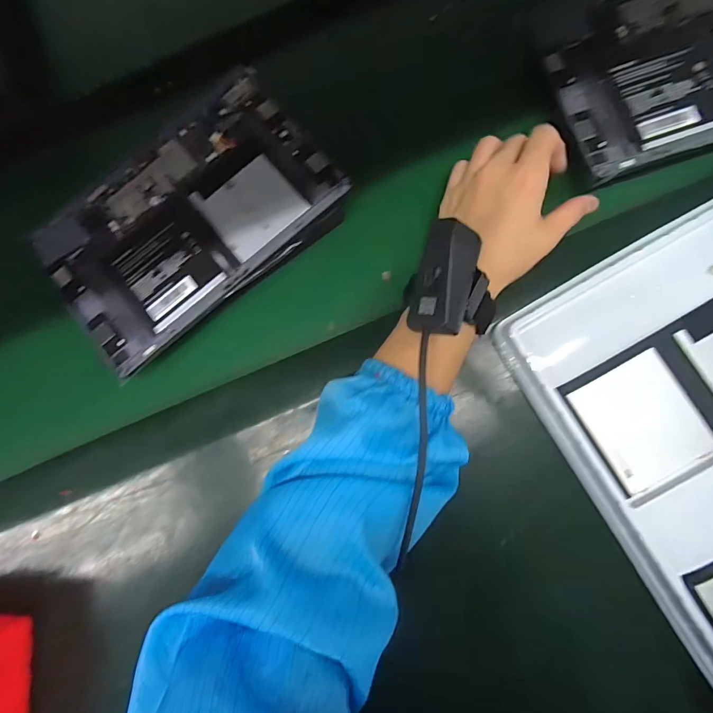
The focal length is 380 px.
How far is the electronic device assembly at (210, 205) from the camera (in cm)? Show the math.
Edge pixels: (76, 320), (307, 132)
Real span ≈ 26.8 cm
Span in pixels = √((307 - 76)² + (320 - 132)²) = 298 px
Distance from the camera = focal length × real span / span in pixels = 380 × 26.8 / 298 = 34.2 cm
